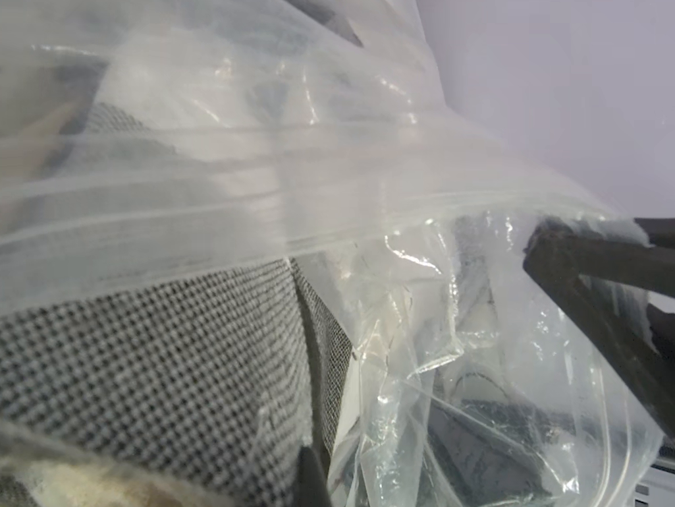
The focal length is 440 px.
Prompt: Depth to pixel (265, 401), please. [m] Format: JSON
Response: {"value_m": 0.089}

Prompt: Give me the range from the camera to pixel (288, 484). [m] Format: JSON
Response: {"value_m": 0.082}

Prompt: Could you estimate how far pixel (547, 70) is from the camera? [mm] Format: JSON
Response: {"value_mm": 557}

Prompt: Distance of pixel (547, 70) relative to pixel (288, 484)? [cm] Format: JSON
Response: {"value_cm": 59.6}

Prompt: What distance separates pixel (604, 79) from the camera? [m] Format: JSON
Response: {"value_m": 0.530}

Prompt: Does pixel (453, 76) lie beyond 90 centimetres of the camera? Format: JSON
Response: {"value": false}

